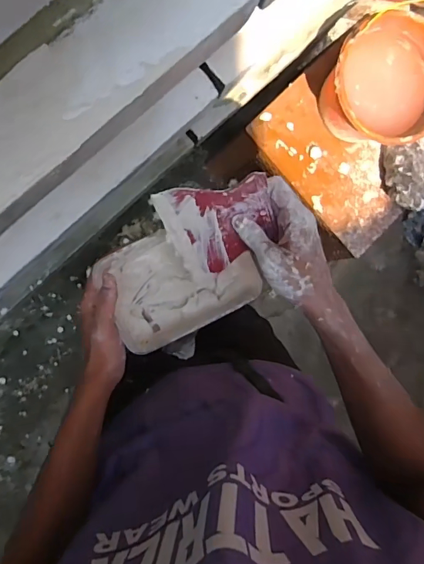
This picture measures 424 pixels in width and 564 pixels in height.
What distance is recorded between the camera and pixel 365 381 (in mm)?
431

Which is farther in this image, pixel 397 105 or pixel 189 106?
pixel 397 105

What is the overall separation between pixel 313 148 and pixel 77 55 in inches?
32.19

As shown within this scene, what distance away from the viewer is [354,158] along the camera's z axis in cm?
114.9

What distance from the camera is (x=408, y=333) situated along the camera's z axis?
1671mm

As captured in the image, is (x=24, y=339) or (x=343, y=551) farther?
(x=24, y=339)

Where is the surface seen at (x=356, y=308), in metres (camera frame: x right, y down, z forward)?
(0.567, 0.105, 1.691)

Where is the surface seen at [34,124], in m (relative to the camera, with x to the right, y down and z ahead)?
(-0.172, -0.152, 0.415)

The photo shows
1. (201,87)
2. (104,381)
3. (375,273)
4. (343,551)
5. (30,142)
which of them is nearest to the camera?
(343,551)

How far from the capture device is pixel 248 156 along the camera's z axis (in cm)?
126.4

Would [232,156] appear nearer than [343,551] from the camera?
No

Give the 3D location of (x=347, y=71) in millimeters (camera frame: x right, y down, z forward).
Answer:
(310, -481, 980)

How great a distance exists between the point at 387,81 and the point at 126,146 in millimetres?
677

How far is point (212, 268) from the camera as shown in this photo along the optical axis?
0.479 metres

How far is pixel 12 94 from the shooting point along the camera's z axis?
0.406 metres

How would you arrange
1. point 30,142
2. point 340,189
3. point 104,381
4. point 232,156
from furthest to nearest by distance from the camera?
point 232,156 → point 340,189 → point 104,381 → point 30,142

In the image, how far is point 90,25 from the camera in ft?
1.351

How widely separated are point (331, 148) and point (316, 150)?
0.046 metres

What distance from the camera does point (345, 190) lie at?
114.0cm

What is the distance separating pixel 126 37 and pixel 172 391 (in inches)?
16.36

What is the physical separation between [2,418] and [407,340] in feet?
4.869

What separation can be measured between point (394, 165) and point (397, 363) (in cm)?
85.3

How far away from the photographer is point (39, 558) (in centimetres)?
41.8
